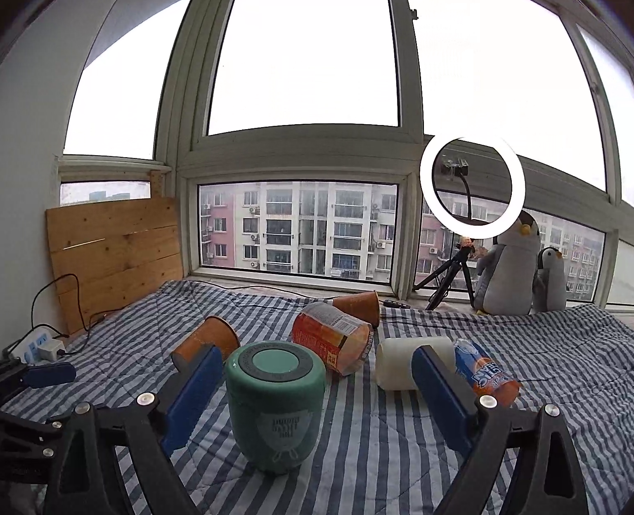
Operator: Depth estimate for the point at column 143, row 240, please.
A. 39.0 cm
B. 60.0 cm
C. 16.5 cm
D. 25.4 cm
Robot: B.
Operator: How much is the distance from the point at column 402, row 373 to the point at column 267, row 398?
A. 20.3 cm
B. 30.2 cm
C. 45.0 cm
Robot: A.
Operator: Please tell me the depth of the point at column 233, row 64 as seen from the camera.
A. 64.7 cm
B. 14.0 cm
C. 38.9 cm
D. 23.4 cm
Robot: A.
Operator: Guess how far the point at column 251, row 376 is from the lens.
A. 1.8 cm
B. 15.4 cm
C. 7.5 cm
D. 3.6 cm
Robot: B.
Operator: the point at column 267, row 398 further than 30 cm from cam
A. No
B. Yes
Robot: A.
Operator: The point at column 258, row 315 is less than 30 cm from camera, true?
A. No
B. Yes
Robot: A.
